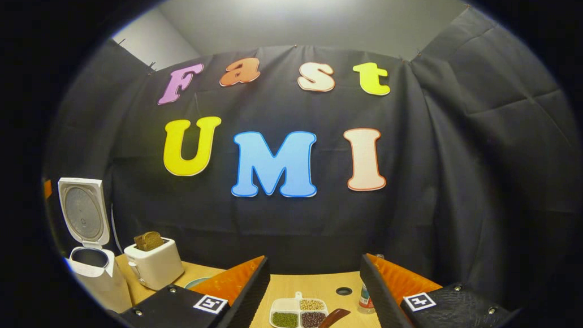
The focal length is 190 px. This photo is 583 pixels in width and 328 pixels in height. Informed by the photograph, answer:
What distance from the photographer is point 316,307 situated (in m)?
0.330

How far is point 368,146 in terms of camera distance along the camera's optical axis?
71.2cm

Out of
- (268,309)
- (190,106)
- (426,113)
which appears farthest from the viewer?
(190,106)

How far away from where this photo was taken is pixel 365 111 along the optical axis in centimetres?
76.3

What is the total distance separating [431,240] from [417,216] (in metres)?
0.131

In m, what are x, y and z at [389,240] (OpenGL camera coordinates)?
(0.401, -0.354, -0.605)

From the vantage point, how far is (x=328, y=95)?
786 mm

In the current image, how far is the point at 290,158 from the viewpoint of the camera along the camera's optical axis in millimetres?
716

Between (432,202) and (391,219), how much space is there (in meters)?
0.195

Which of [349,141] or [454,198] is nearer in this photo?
[454,198]

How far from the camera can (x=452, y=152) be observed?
52.1 cm

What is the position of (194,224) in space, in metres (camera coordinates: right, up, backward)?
(-0.438, -0.282, -0.675)

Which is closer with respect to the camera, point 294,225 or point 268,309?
point 268,309

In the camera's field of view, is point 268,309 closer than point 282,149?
Yes

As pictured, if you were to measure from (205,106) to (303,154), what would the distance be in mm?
567

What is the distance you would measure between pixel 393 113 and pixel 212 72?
100.5 centimetres

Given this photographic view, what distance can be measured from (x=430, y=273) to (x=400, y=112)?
0.847 meters

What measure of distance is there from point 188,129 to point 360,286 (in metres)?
1.025

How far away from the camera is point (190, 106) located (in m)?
0.801

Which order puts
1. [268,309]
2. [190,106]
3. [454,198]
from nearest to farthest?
[268,309] < [454,198] < [190,106]

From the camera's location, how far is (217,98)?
80.3cm

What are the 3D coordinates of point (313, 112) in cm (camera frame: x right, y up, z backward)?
(9.1, 25.9, -76.4)

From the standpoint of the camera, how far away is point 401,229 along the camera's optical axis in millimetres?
582
